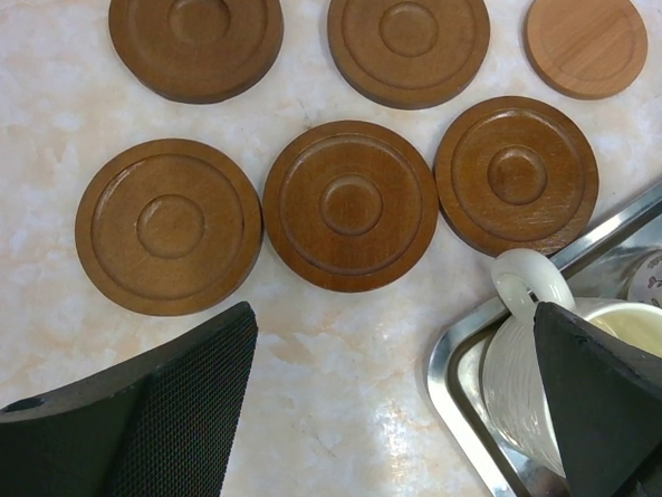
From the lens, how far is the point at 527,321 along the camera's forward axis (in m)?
0.26

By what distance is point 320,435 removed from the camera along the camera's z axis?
0.958 ft

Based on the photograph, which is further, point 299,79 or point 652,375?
point 299,79

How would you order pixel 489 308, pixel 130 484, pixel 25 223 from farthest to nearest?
pixel 25 223 > pixel 489 308 > pixel 130 484

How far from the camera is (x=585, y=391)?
0.10 metres

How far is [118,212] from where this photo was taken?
31.0 cm

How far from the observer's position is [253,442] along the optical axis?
293 mm

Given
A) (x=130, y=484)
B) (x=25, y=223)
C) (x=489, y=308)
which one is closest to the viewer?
(x=130, y=484)

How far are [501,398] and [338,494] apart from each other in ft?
0.37

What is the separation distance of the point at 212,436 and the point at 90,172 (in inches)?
10.10

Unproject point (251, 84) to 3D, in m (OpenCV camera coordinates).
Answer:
(-0.050, -0.107, 0.324)

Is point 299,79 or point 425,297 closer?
point 425,297

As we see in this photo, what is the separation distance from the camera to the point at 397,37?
32.2cm

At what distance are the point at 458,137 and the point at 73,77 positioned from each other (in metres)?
0.25

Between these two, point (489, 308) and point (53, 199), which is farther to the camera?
point (53, 199)

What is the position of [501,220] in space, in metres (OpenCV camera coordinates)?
(0.110, -0.018, 0.298)

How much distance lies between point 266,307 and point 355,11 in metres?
0.20

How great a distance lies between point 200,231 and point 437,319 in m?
0.16

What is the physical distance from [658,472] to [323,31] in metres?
0.32

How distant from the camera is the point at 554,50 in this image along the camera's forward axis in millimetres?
317

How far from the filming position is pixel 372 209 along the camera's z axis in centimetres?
30.5

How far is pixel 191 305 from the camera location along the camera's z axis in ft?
0.98

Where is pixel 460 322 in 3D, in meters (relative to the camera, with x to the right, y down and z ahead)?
(0.080, 0.046, 0.290)
